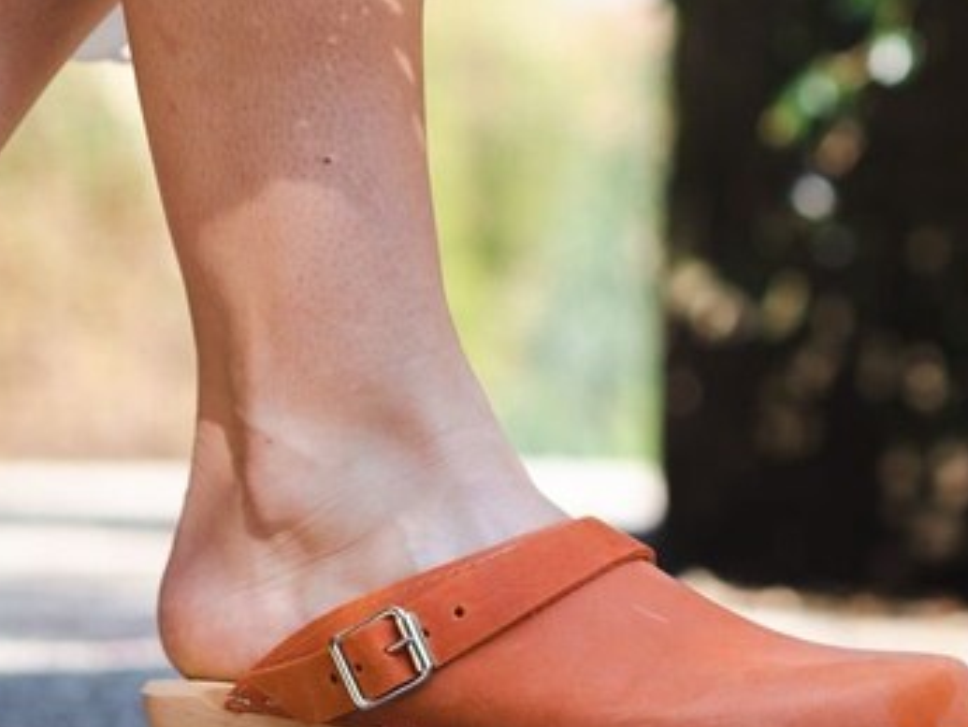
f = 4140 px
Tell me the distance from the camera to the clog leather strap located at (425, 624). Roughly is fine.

1.2 metres.

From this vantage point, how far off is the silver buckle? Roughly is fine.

1.2 metres.

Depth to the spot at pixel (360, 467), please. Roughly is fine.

1.3 metres.

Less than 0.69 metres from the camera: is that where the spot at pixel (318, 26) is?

No.

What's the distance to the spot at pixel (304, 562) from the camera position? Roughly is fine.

1.3 metres.

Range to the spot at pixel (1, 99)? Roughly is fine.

1.3 metres.

